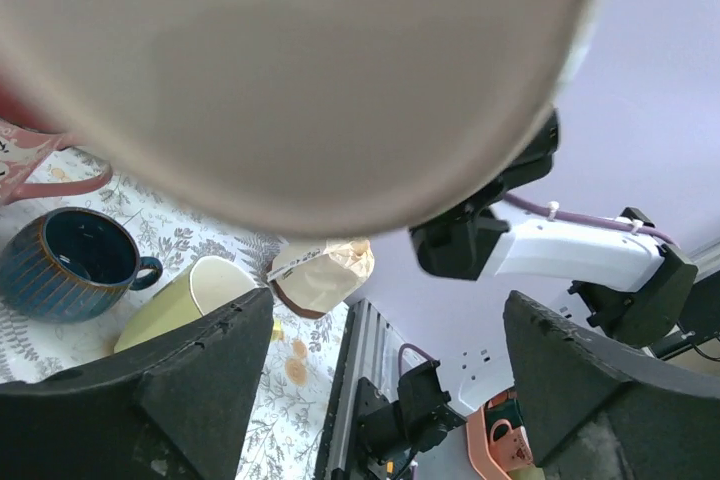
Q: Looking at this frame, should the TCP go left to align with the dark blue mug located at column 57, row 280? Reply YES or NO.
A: YES
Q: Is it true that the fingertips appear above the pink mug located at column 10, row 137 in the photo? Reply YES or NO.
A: NO
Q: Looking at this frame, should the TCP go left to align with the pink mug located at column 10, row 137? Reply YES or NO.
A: YES
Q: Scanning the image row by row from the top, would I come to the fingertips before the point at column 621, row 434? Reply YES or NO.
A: YES
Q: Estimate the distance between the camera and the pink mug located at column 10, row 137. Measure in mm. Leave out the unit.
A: 272
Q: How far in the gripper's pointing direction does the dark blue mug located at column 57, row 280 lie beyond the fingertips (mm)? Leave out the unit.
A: 93
